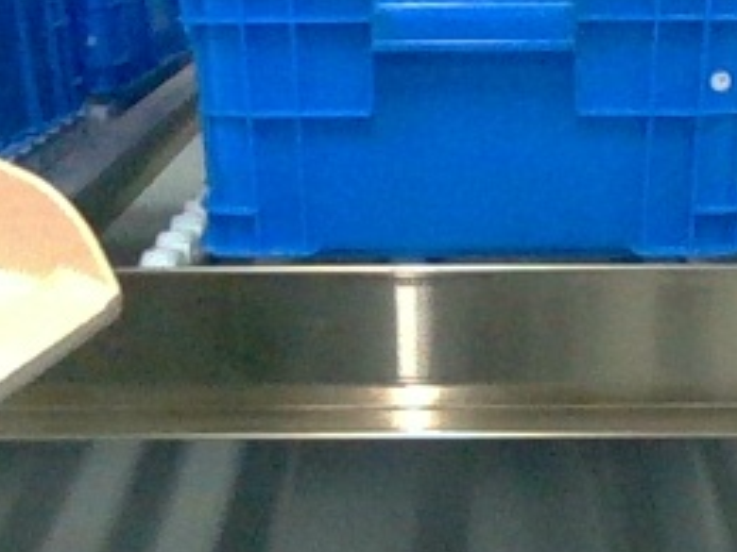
- lens-to-surface at (52,106) distance: 0.97 m
- the surface at (248,103) depth (from camera): 0.61 m
- true distance the surface at (179,326) to the surface at (97,1): 0.59 m
- nearer the camera, the surface at (97,1) or the surface at (350,100): the surface at (350,100)
